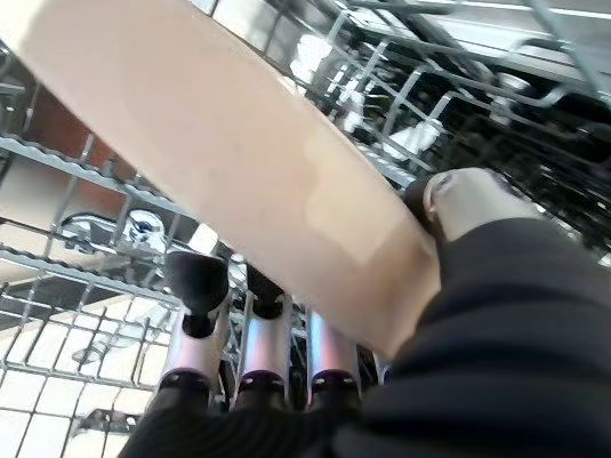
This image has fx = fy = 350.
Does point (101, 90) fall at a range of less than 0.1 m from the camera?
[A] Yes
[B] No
A
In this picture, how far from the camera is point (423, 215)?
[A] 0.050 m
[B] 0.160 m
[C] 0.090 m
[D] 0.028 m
C
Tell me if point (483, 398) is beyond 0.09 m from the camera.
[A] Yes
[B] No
B
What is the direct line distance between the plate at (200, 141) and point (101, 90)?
0.022 m
